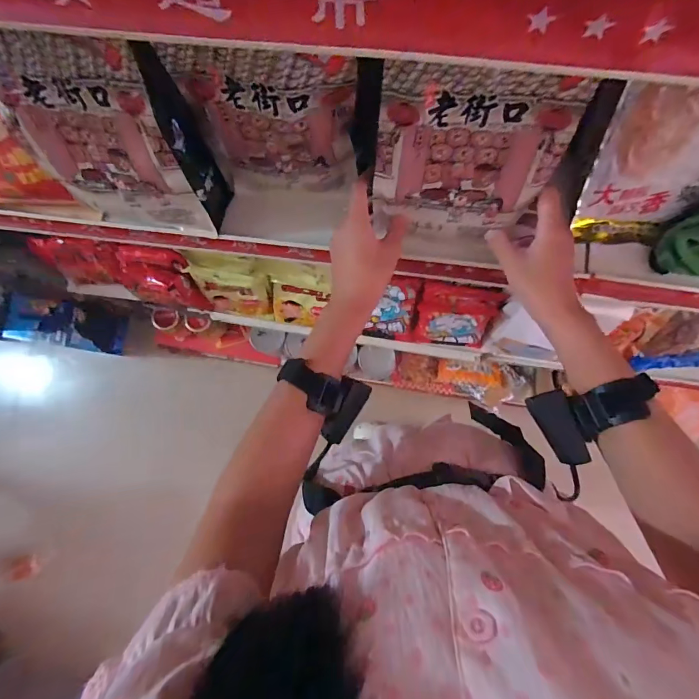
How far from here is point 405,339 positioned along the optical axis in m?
0.79

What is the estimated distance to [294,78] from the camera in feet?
1.06

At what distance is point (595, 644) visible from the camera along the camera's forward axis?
0.585 ft

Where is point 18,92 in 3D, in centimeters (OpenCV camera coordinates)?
(-30.2, -23.4, 35.6)

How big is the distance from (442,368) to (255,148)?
2.840 ft

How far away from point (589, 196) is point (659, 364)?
49.4cm

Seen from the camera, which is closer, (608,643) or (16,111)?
(608,643)

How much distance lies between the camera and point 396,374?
1.22m

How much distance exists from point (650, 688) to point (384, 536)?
0.14 meters

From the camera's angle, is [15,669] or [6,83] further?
[15,669]

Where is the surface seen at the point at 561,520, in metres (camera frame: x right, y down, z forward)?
(0.165, 0.133, 0.302)

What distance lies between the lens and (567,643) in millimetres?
177

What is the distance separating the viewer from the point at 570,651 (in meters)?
0.17

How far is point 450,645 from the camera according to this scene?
0.601ft

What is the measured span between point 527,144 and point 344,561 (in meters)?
0.37

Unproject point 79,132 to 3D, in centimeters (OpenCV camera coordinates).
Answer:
(-26.7, -21.5, 38.5)

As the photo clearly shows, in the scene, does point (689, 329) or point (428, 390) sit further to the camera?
point (428, 390)

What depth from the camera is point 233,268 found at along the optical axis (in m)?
0.70

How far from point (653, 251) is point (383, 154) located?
0.35 metres

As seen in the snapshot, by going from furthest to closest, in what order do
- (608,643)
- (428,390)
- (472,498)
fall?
(428,390), (472,498), (608,643)

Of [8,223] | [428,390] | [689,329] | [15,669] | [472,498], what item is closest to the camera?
[472,498]

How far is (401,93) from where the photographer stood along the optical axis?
31.6 centimetres

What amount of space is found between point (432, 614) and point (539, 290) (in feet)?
1.03
